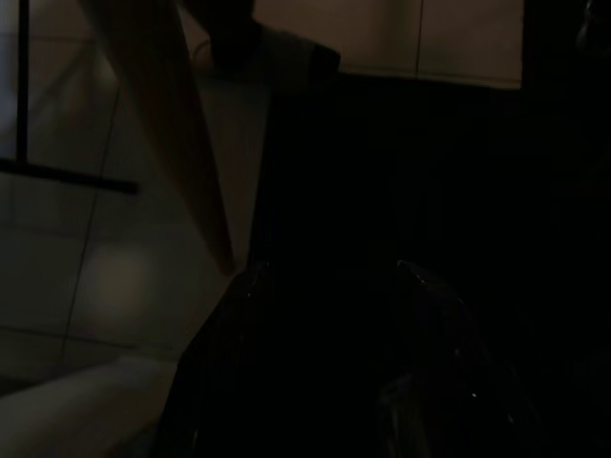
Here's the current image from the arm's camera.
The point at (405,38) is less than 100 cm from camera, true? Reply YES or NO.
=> YES
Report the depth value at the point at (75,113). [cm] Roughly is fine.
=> 77 cm
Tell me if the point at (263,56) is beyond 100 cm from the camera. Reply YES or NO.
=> NO
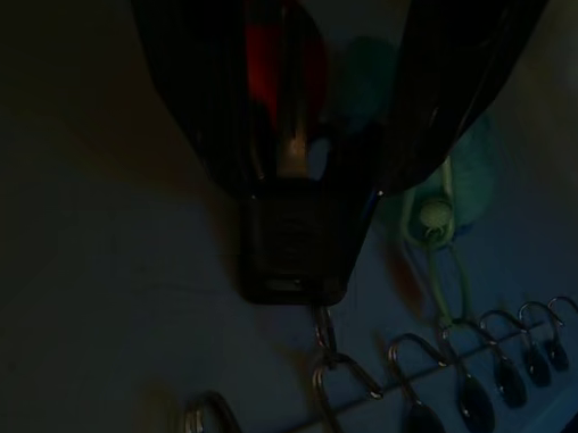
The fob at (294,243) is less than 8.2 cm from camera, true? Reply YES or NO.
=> NO
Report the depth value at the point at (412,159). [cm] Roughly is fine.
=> 9 cm
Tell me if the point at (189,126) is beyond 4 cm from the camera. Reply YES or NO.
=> YES
